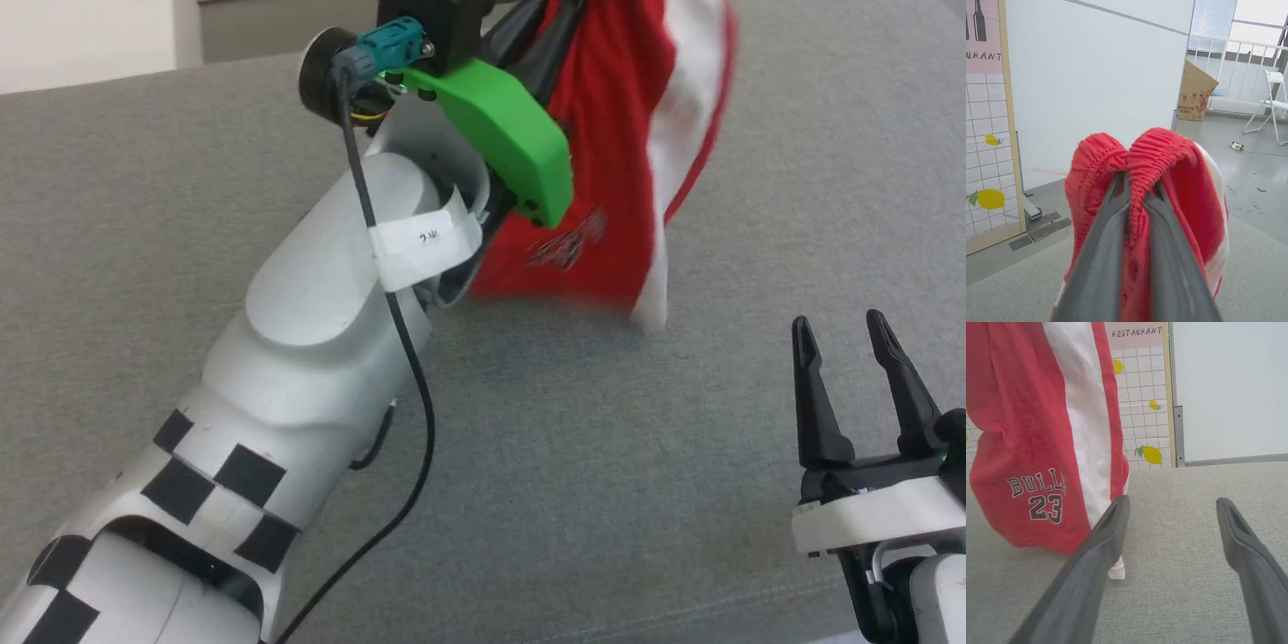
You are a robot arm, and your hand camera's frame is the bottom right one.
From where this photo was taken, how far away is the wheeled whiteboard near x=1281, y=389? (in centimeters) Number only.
88.0
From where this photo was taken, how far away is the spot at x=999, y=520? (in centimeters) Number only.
24.3
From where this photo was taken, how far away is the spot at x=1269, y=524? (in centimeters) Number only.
26.2
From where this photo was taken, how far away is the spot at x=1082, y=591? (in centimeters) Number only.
6.7
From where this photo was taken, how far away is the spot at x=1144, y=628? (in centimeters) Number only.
19.1
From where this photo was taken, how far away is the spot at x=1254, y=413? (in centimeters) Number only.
94.6
